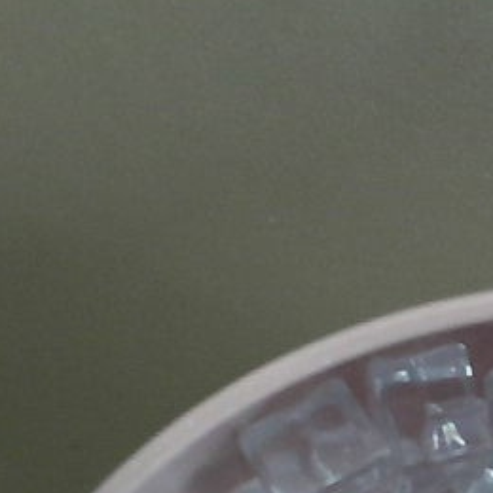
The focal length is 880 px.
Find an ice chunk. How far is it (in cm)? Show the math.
Pixel: (315, 444)
Edge pixels: (261, 477), (366, 417)
Size in the image = sqrt((366 - 261)^2 + (477 - 417)^2) = 121 px
True size: about 2.4 cm
Depth = focal length * true size / size in the image = 880 * 2.4 / 121 = 17.5 cm
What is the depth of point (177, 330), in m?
0.22
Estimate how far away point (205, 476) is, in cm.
17.2
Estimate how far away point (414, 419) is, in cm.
17.4
